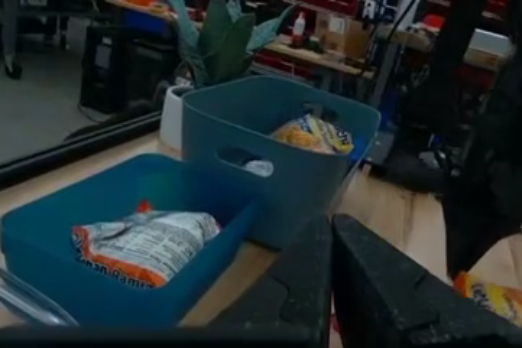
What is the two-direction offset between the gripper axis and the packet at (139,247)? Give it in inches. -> left by 4.4 in, down by 4.2 in
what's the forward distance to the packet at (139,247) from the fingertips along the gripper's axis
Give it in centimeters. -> 17.4 cm
